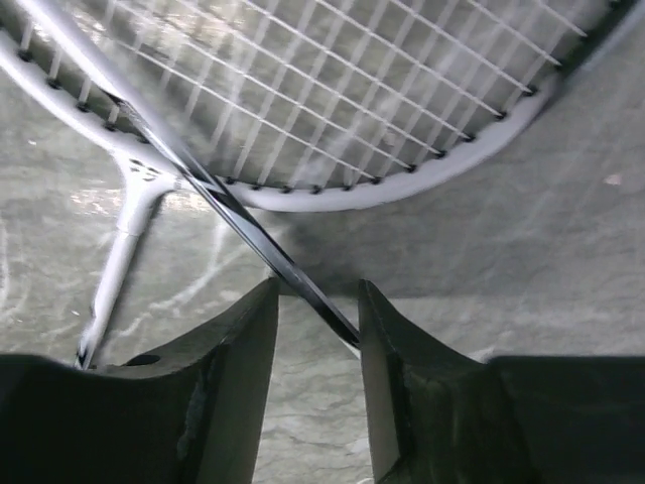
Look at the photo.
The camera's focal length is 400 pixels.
Q1. whether the surface at (445, 380) is farther from the viewer than the surface at (306, 234)
A1. nope

Q2. How much distance separates the camera from the surface at (166, 253)? (in inches)
A2. 5.8 inches

Q3. Let me know the depth of the surface at (452, 265). (in inches)
A3. 5.8 inches

Q4. What's the distance from my viewpoint to the surface at (557, 469)? (in inches)
A4. 1.1 inches

Q5. How far away does the surface at (299, 325) sit from the point where this was shot? (in inches)
A5. 6.4 inches

Q6. Estimate the distance between the camera and the surface at (401, 191). (in inches)
A6. 5.0 inches

